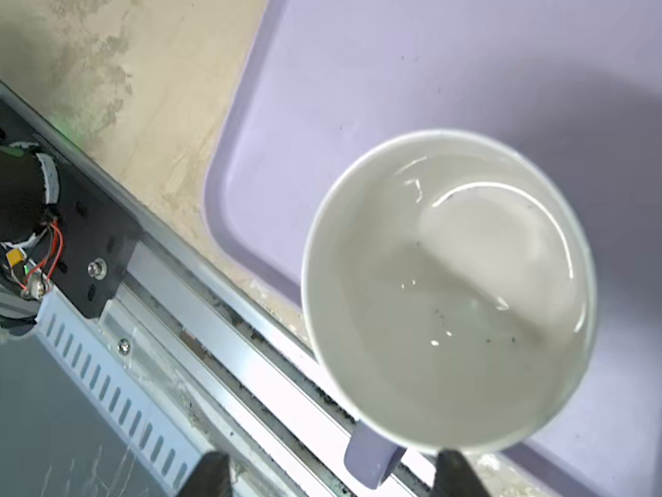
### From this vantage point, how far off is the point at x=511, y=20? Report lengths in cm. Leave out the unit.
21.4

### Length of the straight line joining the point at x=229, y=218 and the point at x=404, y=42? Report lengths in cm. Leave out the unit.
13.0

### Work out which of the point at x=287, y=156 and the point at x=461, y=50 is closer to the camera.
point at x=461, y=50

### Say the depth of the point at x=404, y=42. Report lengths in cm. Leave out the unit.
23.8

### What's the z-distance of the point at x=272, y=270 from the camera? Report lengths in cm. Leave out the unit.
27.7

